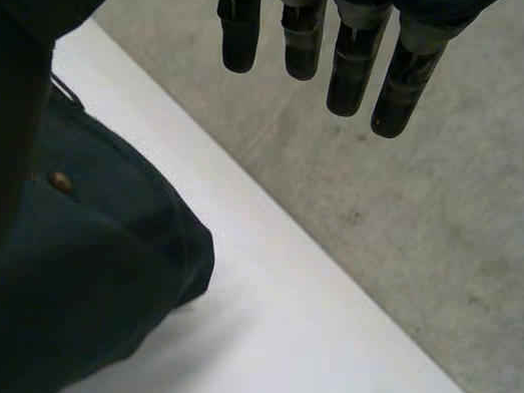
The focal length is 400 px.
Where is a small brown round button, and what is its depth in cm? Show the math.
Position in the image: (57, 178)
Opposite edges: (50, 173), (72, 190)
Size in pixels = √((72 − 50)² + (190 − 173)²) = 28 px
True size ≈ 1.5 cm
Distance from the camera = focal length × true size ÷ size in pixels = 400 × 1.5 ÷ 28 = 21.4 cm
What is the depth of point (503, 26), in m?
0.496
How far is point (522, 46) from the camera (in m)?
0.491
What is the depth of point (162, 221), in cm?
23.8
